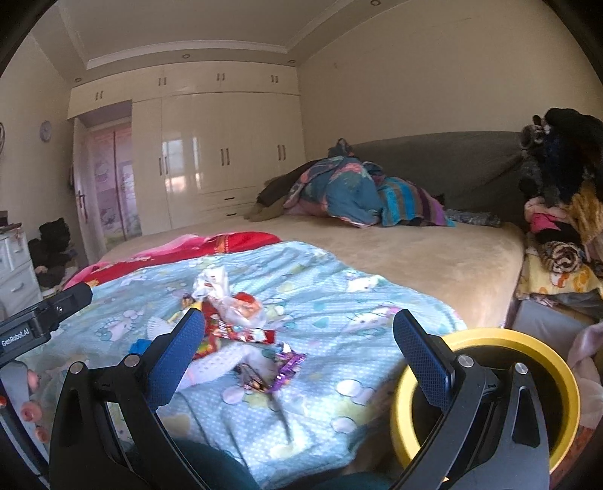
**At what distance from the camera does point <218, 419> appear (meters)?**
About 0.189 m from the camera.

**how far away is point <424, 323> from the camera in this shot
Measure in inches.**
About 13.0 in from the camera.

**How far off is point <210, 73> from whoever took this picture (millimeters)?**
Looks like 2254 mm.

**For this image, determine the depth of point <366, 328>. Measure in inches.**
Maybe 13.4 in.

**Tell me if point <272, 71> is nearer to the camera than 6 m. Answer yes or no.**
yes

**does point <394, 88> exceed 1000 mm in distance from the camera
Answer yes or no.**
yes

